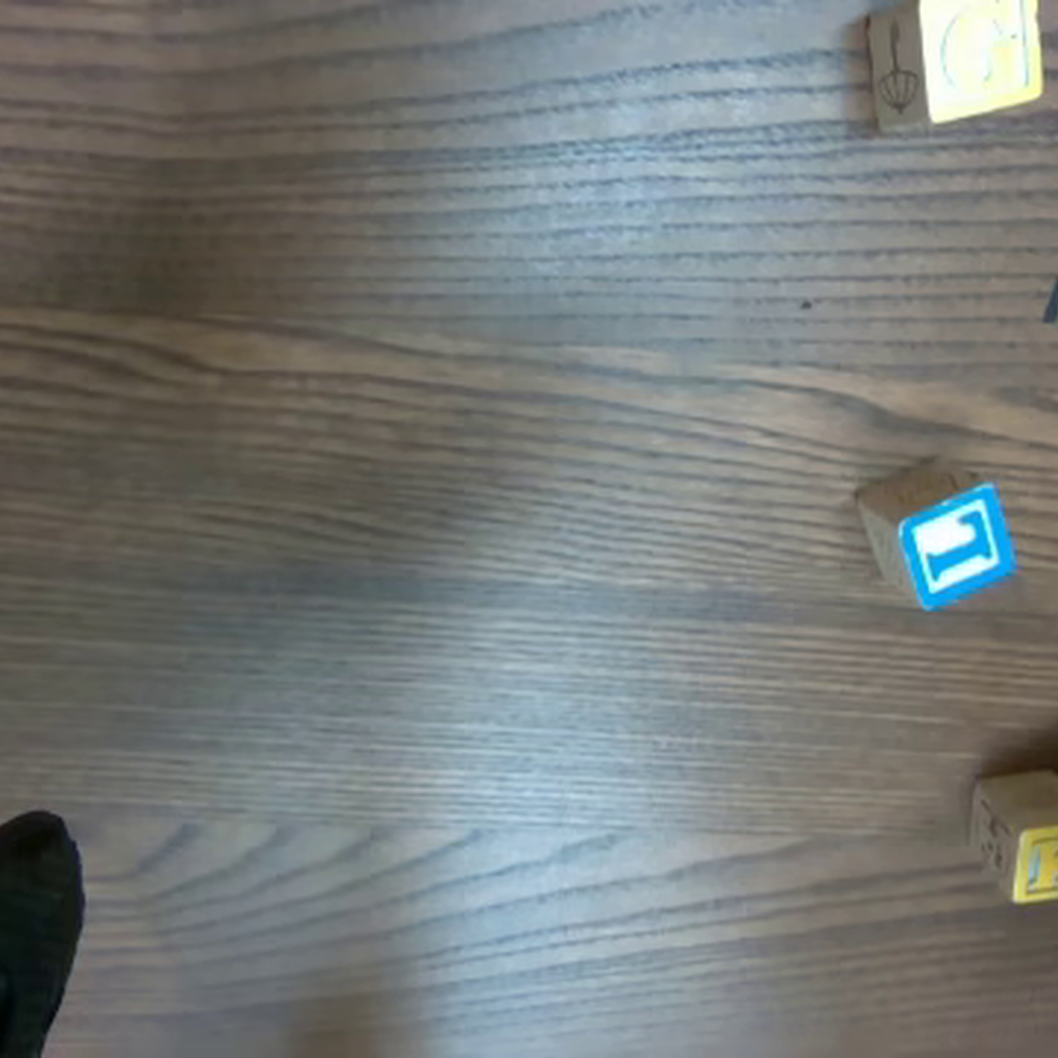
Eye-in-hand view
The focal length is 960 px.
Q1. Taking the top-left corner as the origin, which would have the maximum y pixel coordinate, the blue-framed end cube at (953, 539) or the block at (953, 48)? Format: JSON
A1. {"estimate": "the blue-framed end cube"}

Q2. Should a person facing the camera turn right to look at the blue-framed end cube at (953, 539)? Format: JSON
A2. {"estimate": "no"}

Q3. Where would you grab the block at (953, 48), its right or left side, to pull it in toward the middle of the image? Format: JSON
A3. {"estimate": "left"}

